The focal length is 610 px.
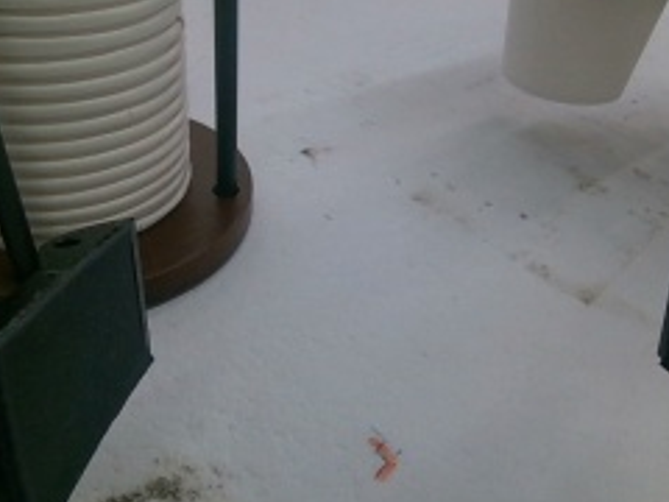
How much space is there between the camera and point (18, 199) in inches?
5.74

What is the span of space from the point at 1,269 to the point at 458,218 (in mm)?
147

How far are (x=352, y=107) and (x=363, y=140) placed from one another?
0.031 metres

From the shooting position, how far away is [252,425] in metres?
0.144

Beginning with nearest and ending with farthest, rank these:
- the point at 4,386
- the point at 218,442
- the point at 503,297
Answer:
1. the point at 4,386
2. the point at 218,442
3. the point at 503,297

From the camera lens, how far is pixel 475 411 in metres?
0.154

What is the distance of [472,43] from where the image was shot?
1.210 feet

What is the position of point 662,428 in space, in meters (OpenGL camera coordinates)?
(0.086, -0.046, -0.156)

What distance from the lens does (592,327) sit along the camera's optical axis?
183 millimetres

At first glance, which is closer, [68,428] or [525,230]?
[68,428]

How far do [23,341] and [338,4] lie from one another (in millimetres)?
374

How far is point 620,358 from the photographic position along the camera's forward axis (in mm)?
174

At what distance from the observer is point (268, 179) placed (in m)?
0.226

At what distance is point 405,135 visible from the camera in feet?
0.871

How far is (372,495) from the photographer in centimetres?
13.4

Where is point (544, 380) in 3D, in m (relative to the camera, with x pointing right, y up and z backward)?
(0.058, -0.035, -0.164)

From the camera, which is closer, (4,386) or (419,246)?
(4,386)

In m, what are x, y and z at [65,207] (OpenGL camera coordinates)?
(-0.070, 0.011, -0.160)

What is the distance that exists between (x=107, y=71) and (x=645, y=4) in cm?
19.6

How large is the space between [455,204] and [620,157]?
3.93 inches

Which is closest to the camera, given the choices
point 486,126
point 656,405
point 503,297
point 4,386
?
point 4,386

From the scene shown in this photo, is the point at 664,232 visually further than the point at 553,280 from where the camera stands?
Yes

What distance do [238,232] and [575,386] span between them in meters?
0.108
